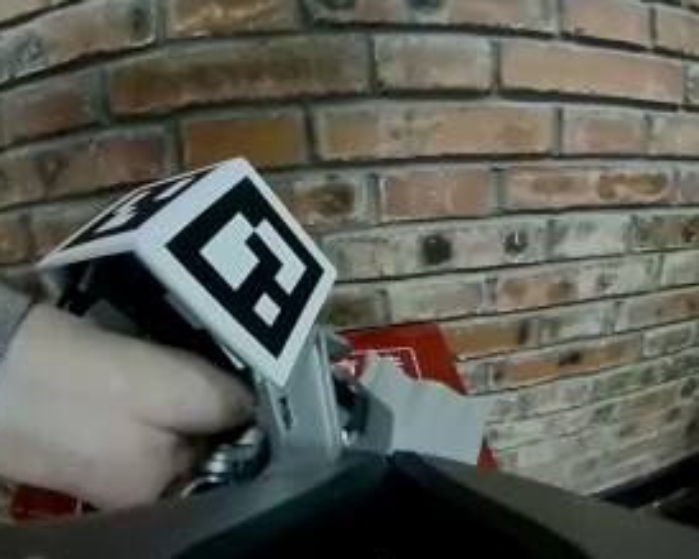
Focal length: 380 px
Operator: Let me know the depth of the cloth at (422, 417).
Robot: 25.2 centimeters
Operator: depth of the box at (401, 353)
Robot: 35.1 centimeters
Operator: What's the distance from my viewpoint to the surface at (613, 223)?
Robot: 38.0 centimeters
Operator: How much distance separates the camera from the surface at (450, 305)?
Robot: 40.9 centimeters
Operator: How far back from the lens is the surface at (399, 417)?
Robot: 25.0 centimeters
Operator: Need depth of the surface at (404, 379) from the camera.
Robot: 26.4 centimeters
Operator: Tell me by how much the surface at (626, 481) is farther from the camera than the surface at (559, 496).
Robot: 52.8 centimeters
